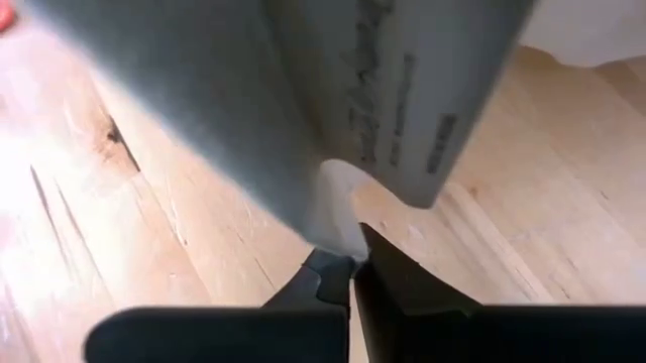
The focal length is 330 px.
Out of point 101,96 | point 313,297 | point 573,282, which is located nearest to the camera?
point 313,297

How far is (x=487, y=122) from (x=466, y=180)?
3.2 cm

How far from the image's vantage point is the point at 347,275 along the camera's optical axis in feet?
0.222

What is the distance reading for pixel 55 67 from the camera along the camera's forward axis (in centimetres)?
19.7

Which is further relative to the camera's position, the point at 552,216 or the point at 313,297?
the point at 552,216

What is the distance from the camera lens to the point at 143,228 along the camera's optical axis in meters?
0.171

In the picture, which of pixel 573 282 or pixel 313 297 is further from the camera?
pixel 573 282

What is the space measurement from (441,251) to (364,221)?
1.50 inches

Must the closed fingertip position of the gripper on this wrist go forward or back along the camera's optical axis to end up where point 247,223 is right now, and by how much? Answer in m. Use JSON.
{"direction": "forward", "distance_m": 0.055}

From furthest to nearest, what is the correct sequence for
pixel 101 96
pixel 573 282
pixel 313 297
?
pixel 101 96 > pixel 573 282 > pixel 313 297

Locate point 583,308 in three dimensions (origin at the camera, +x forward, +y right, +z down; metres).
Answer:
(0.035, 0.028, 0.014)

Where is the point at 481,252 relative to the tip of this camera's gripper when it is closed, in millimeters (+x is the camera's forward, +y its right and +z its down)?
(41, 63, 15)

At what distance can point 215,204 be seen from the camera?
0.168 m

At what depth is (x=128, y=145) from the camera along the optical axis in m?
0.181

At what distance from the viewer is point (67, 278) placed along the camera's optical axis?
171 mm

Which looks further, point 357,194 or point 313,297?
point 357,194

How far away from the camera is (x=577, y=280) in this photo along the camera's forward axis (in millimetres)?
144

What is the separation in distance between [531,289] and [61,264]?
23.4 cm

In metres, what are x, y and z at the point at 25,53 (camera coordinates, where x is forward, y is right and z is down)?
(0.201, -0.183, -0.079)

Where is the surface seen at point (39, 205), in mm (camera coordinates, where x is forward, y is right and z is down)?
(180, -157, 14)

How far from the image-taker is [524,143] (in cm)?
15.7

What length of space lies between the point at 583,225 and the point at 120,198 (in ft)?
0.754

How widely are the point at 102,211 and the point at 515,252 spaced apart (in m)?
0.209

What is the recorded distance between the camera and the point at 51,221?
0.583 ft

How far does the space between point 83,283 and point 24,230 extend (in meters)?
0.048

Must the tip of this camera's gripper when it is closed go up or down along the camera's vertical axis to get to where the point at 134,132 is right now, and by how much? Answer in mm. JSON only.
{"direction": "up", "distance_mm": 46}

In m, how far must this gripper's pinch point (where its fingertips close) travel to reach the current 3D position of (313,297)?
0.052
